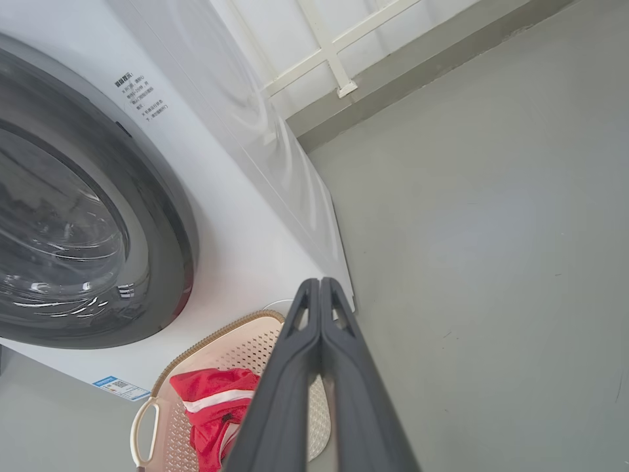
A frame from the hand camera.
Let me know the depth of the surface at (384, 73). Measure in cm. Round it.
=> 108
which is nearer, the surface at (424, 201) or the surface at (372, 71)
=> surface at (424, 201)
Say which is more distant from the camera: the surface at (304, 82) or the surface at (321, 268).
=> surface at (304, 82)
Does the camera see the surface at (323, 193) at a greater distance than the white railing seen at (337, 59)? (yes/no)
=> No
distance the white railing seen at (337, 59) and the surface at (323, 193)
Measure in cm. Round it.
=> 52
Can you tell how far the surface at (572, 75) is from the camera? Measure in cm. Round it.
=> 71
